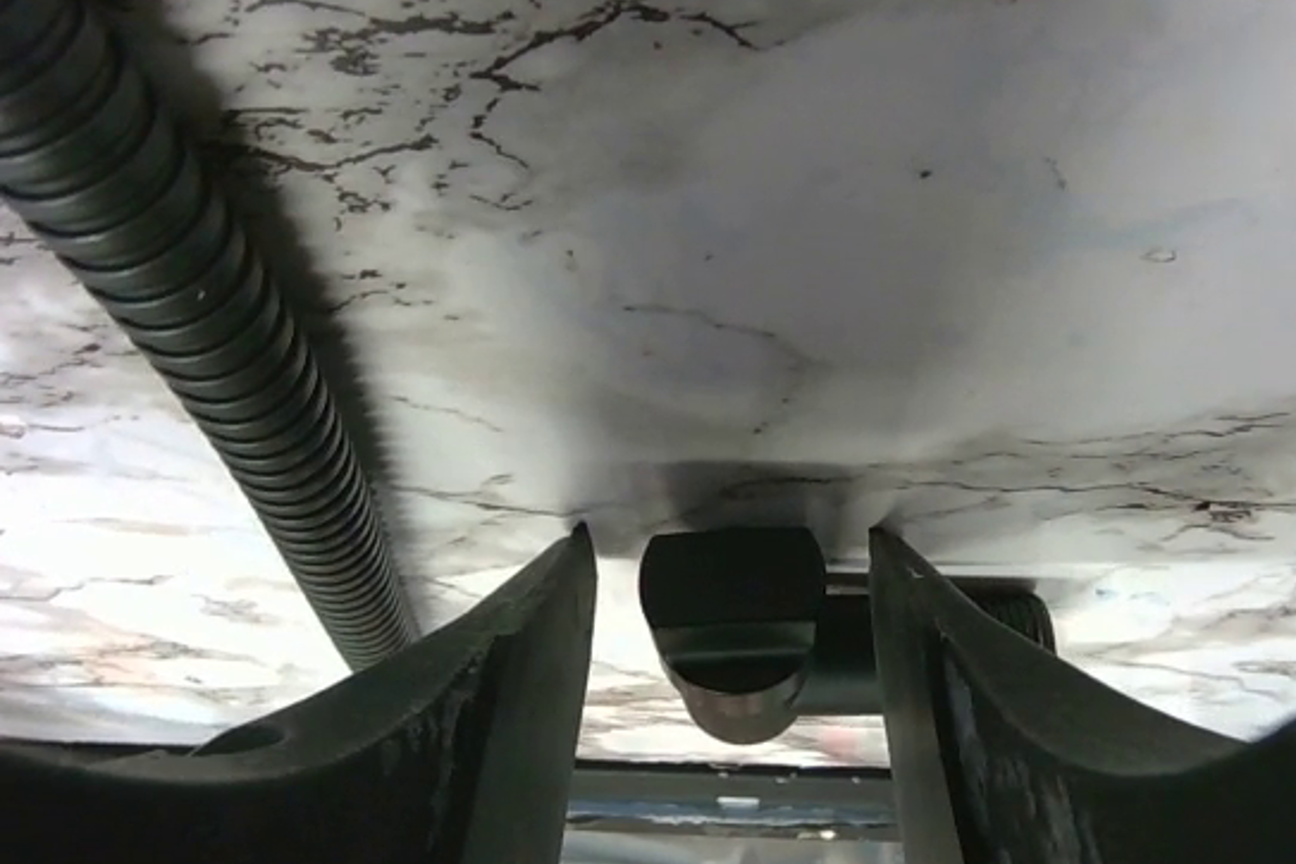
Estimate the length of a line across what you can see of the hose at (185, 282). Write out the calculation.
Real size ≈ 1.5 cm
Edges: (120, 328), (250, 238)
Apparent size = √((250 − 120)² + (328 − 238)²) = 158 px
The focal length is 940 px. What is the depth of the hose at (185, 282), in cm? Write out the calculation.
Depth = focal length × real size ÷ apparent size = 940 × 1.5 ÷ 158 = 8.9 cm
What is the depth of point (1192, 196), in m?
0.08
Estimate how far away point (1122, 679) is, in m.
0.20
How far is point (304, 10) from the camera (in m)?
0.07
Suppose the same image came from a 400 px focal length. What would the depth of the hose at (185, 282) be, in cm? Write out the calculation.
Depth = focal length × real size ÷ apparent size = 400 × 1.5 ÷ 158 = 3.8 cm
